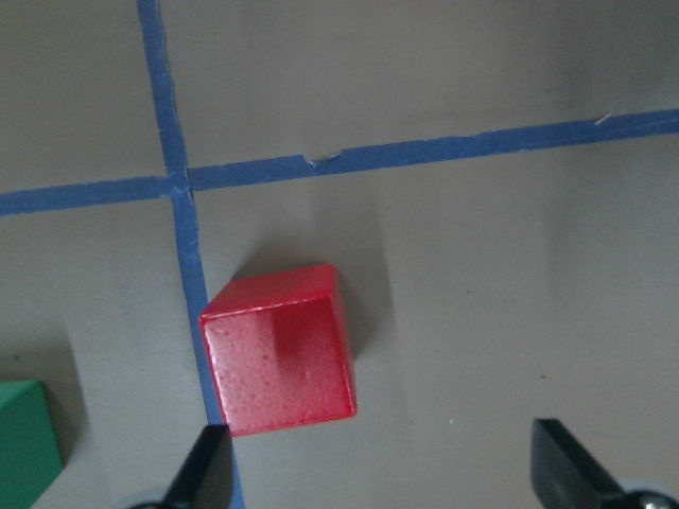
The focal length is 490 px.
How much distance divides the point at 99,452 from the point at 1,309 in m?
0.081

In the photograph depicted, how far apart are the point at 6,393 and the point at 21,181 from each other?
9.2 centimetres

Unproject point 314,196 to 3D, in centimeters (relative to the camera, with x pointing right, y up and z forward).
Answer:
(-1.4, 2.4, 21.2)

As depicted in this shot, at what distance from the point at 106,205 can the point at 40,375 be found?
8.8cm

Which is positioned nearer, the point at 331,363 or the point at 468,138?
the point at 331,363

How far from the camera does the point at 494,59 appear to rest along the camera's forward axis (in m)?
0.202

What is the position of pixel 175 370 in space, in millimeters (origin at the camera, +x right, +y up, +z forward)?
(-79, -55, 227)

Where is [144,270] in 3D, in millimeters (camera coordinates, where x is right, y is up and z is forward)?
(-89, -9, 218)

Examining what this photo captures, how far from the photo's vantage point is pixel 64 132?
20.6cm

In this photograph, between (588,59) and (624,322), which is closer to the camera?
(588,59)

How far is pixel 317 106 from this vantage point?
20.5 centimetres

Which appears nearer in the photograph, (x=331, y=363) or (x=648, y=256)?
(x=331, y=363)

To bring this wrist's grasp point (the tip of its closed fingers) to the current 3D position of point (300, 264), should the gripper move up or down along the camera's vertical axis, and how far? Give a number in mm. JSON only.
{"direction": "up", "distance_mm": 54}

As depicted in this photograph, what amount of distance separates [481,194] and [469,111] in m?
0.035

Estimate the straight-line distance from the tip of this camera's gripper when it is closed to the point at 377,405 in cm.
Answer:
7.2

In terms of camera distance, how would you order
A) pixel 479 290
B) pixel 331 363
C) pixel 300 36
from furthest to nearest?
1. pixel 479 290
2. pixel 300 36
3. pixel 331 363

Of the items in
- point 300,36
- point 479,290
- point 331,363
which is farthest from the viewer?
point 479,290

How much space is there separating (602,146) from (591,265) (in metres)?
0.052

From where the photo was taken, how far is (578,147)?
209 millimetres

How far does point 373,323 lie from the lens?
0.732 ft

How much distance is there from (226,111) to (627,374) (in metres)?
0.217

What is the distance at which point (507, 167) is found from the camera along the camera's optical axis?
210mm

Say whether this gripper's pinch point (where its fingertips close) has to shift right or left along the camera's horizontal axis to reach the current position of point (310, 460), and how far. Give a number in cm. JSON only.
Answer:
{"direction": "left", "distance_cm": 2.8}

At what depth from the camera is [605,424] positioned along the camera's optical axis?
0.233m

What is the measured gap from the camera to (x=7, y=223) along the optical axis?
0.213m

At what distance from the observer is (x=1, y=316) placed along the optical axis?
0.221 meters

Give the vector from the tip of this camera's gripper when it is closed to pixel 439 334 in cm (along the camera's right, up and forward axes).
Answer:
(3.2, 2.2, 6.5)
